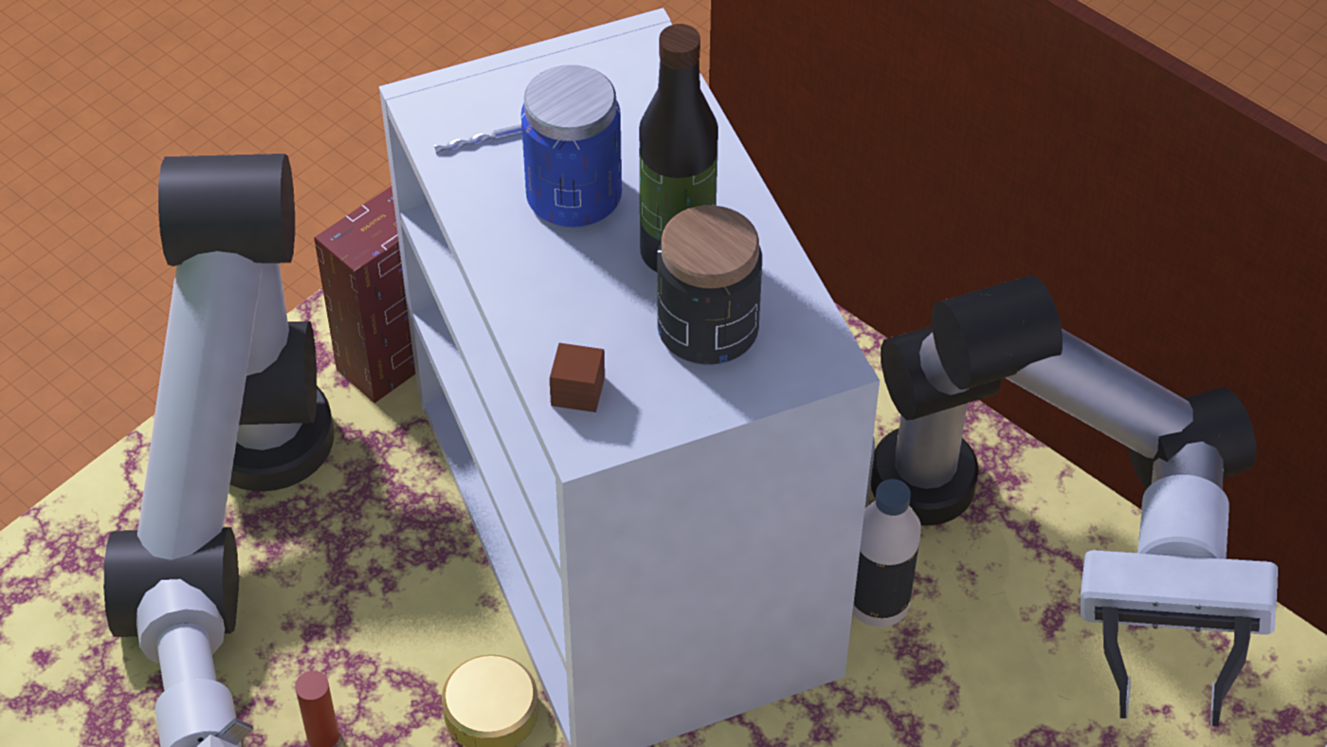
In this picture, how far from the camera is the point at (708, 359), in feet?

6.0

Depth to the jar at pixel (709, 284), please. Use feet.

5.8

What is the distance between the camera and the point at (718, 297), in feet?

5.8

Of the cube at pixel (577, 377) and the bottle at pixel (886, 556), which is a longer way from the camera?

bottle

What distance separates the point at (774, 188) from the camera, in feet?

9.5

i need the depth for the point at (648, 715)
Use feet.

6.8

